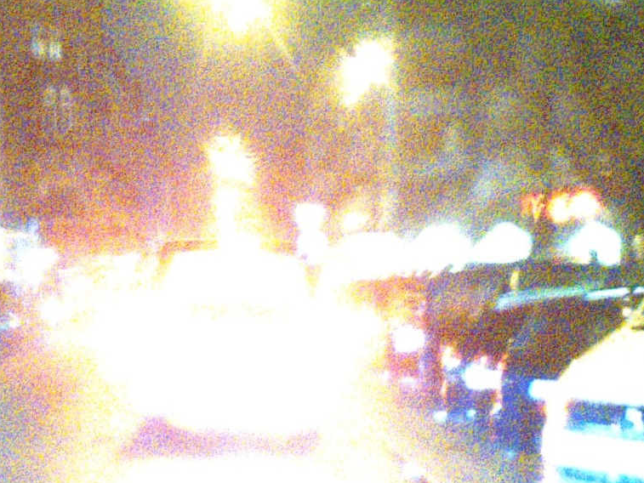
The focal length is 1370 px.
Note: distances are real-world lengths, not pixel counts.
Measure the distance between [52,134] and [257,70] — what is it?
35.8 metres

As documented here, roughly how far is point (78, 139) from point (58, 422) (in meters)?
58.0

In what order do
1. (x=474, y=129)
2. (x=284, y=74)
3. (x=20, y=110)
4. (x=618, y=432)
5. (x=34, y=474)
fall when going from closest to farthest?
1. (x=618, y=432)
2. (x=34, y=474)
3. (x=284, y=74)
4. (x=474, y=129)
5. (x=20, y=110)

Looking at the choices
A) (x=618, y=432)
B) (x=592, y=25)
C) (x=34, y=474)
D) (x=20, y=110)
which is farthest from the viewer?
(x=20, y=110)

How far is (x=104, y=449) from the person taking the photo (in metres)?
12.6

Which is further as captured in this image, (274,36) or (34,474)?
(274,36)

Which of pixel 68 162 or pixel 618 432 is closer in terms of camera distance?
pixel 618 432

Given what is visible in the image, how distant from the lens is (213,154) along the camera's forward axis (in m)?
37.4

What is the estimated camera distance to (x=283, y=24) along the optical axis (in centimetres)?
3743

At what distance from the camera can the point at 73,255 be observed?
237 ft

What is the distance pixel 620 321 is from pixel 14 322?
20301 mm

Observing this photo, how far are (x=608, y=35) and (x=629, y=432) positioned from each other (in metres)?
20.5

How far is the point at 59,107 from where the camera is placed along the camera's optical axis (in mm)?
71194

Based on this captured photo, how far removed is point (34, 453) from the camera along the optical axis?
39.5ft

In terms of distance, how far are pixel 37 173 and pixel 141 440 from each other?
5939cm

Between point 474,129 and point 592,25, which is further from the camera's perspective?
point 474,129

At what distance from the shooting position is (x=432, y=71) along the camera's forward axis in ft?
219

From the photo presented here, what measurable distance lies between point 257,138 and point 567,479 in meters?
30.6

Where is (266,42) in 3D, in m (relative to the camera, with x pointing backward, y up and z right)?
(-37.48, 5.17, -1.53)

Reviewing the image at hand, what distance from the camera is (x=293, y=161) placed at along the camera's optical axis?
3763 cm

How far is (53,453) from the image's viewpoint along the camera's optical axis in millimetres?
11793

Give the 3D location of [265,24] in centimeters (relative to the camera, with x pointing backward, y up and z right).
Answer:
(-3735, 561, -153)

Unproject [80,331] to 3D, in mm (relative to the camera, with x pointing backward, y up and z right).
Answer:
(-39800, -2495, -7075)
